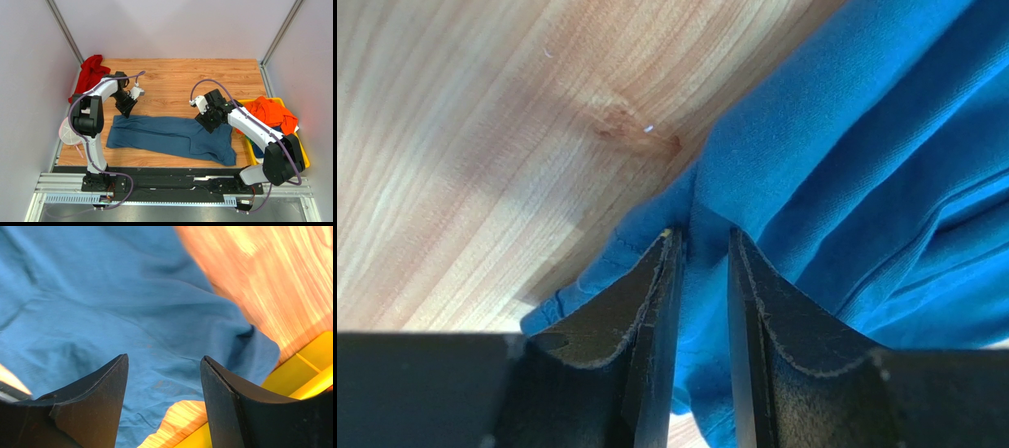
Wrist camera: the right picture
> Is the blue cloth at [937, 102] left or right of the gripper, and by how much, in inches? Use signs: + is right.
+2.3
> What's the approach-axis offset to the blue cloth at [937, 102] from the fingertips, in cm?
2.1
